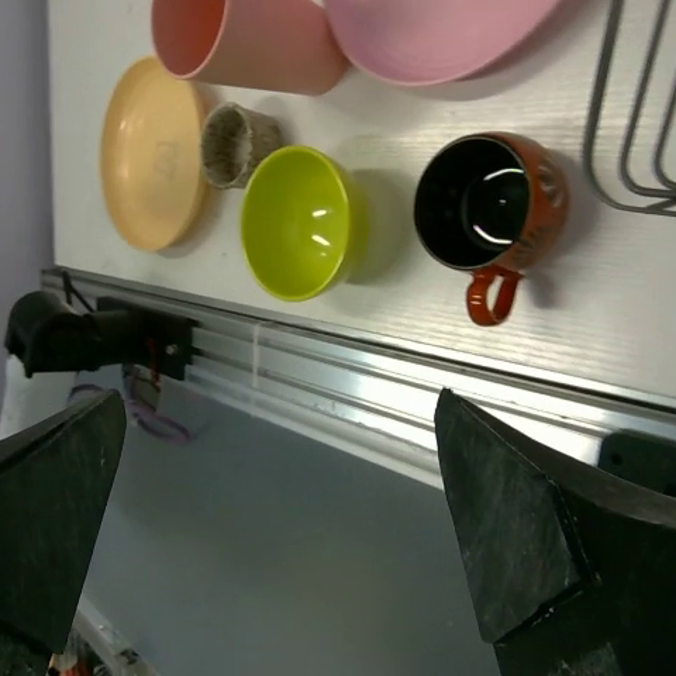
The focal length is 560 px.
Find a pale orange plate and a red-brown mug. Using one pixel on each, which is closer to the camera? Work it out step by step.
Pale orange plate: pixel (152, 183), depth ≈ 61.4 cm
Red-brown mug: pixel (490, 200), depth ≈ 33.6 cm
Depths: 33.6 < 61.4
Closer: red-brown mug
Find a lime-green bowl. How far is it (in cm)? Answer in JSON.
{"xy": [303, 207], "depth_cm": 44.4}
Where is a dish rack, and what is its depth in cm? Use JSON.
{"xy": [659, 141], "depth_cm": 29.0}
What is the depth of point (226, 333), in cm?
56.0
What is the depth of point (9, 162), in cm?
80.3
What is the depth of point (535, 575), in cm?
8.6
